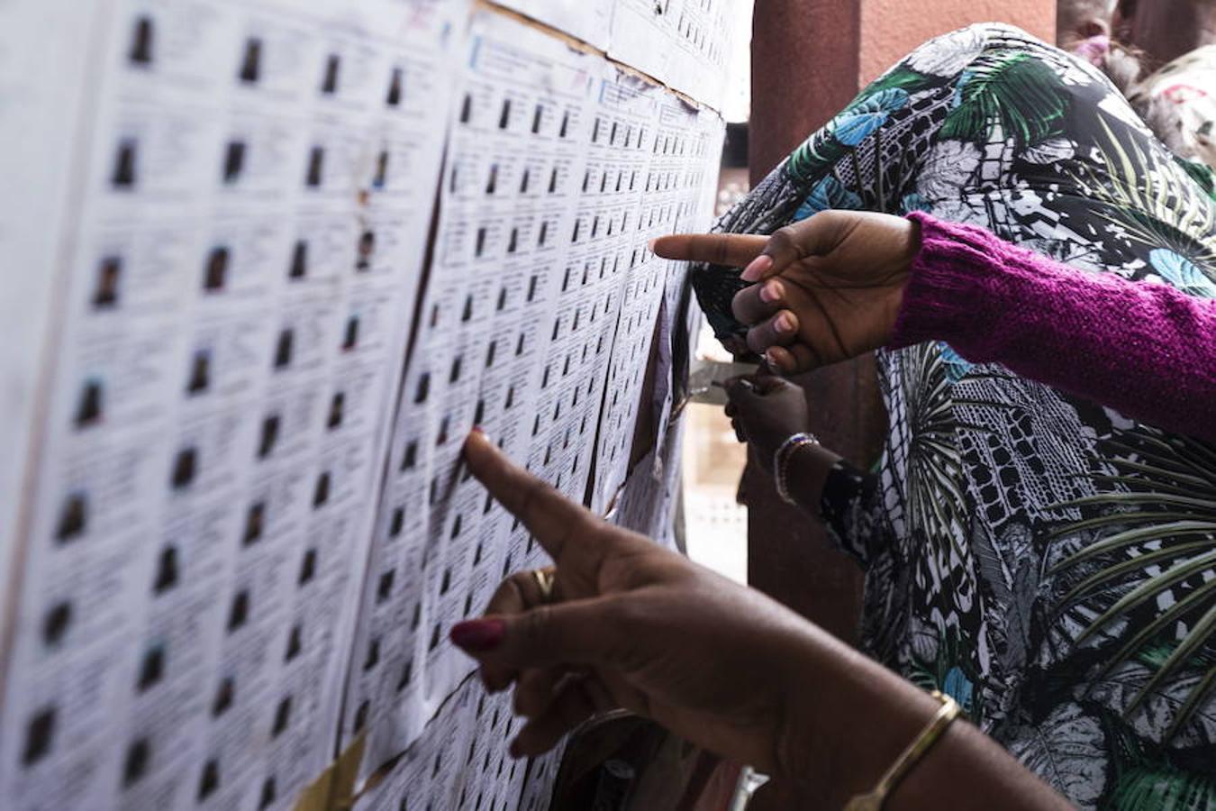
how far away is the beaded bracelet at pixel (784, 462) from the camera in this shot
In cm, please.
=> 126.6 centimeters.
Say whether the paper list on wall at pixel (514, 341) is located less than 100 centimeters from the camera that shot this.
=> Yes.
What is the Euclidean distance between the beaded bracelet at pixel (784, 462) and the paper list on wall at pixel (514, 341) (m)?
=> 0.650 meters.
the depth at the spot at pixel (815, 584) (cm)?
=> 142.8 centimeters.
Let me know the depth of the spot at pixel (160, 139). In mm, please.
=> 404 millimeters.
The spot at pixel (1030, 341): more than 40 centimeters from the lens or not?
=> Yes.
